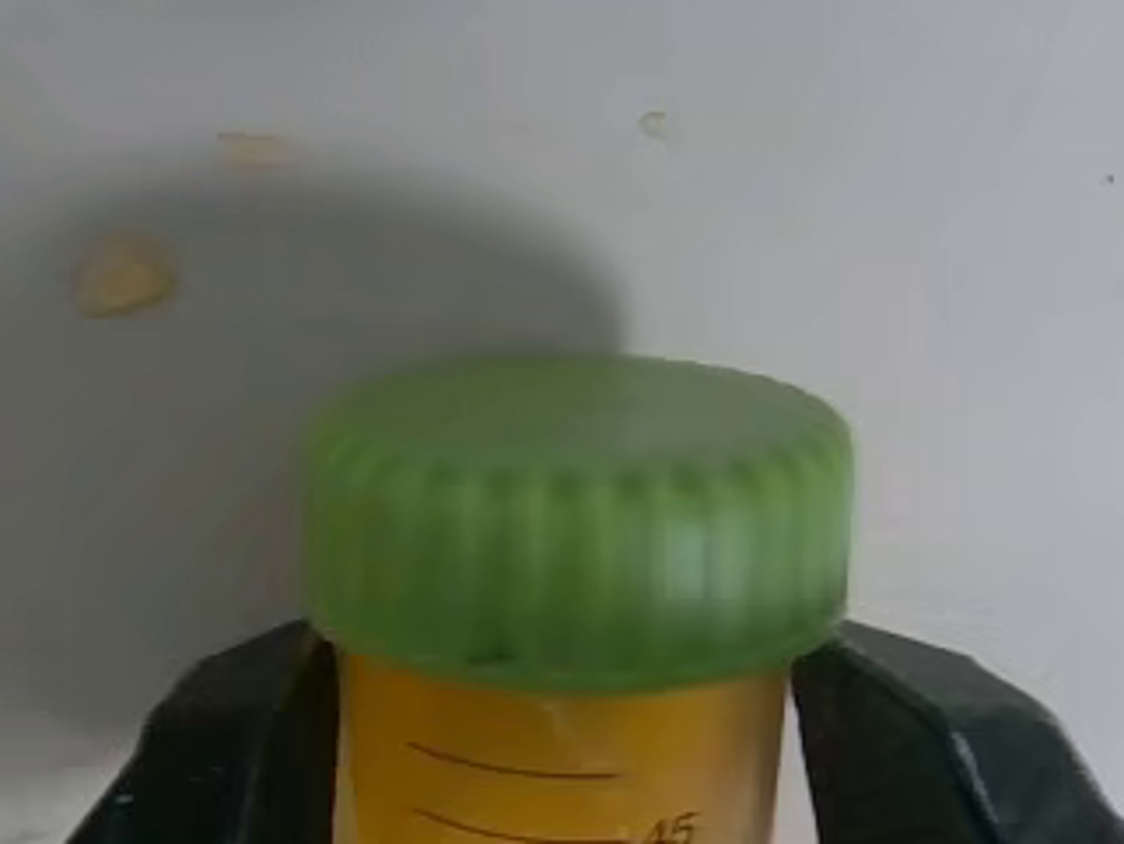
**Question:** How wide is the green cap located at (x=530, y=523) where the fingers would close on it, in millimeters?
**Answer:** Probably around 36 millimeters.

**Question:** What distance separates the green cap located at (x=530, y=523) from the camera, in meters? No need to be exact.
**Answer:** About 0.08 meters from the camera.

